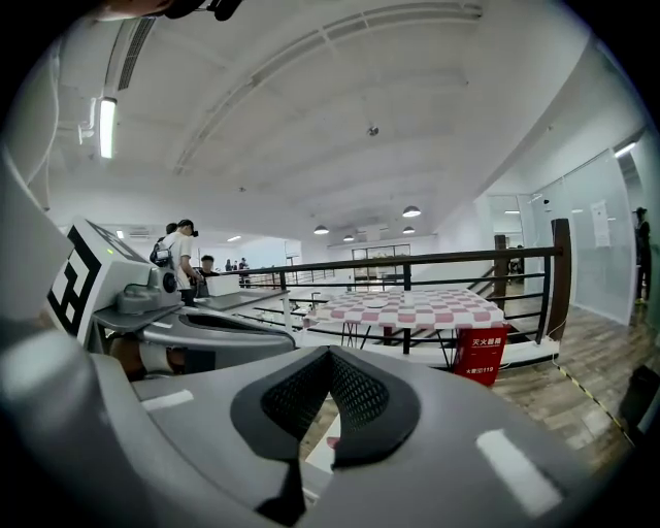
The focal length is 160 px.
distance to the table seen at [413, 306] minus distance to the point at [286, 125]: -1.44 metres.
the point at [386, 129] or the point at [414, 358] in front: The point at [414, 358].
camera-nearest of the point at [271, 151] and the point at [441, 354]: The point at [441, 354].
